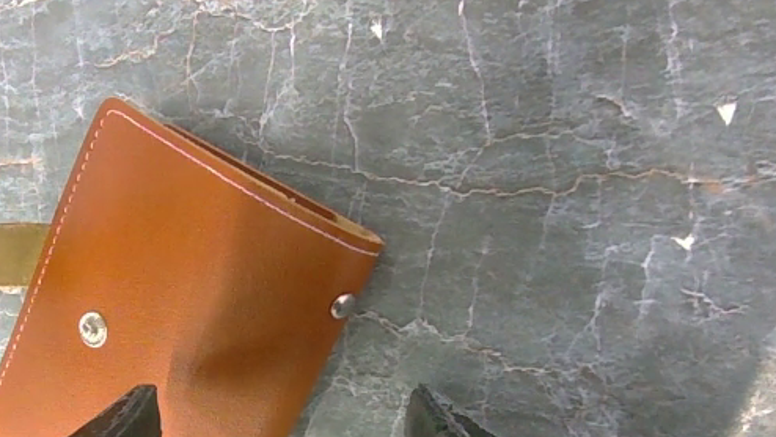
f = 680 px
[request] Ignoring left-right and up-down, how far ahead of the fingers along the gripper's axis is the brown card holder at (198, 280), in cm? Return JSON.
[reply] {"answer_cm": 2.4}
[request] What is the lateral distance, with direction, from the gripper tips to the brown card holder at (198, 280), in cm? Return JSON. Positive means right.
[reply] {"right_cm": -1.9}
